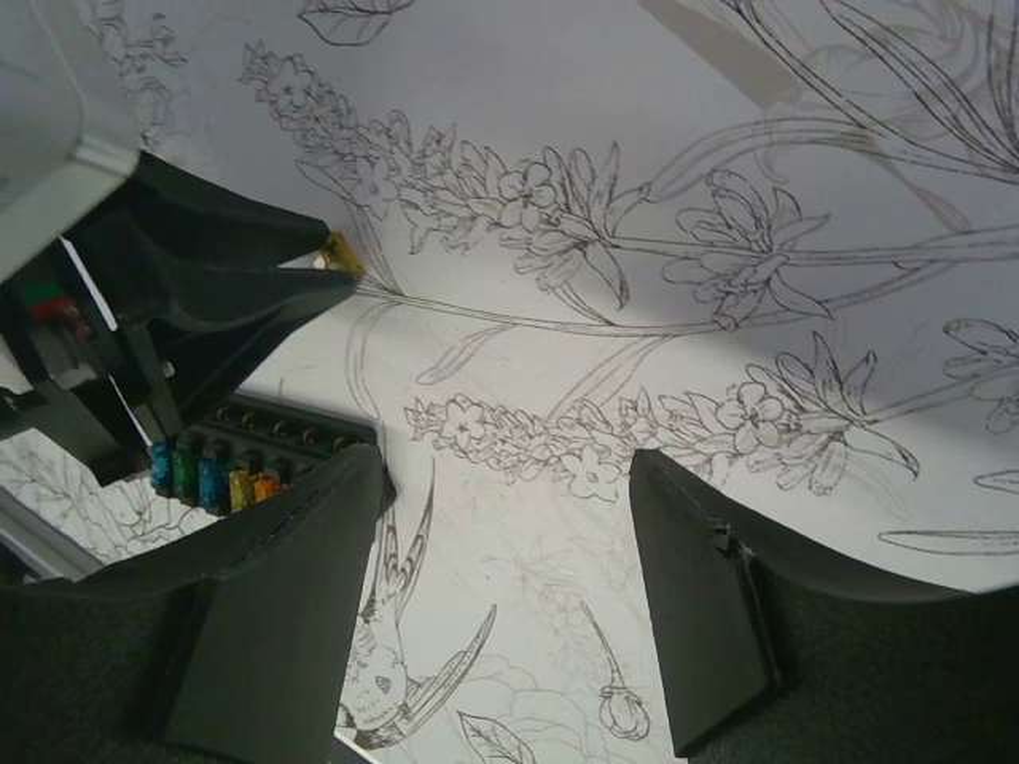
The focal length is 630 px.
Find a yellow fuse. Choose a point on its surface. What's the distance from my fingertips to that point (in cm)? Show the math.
Where the fingertips would meet: pixel (490, 461), depth: about 14.9 cm
Yellow fuse: pixel (338, 253), depth: about 24.1 cm
Forward = object depth - fingertip depth = 24.1 - 14.9 = 9.2 cm
Right of the fingertips: about -6.2 cm
Down from the fingertips: about -6.9 cm
Straight-line distance = sqrt(forward^2 + right^2 + down^2) = sqrt(9.2^2 + (-6.2)^2 + (-6.9)^2) = 13.1 cm
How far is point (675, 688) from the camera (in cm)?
11.1
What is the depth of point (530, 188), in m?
0.21
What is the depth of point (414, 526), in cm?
25.3
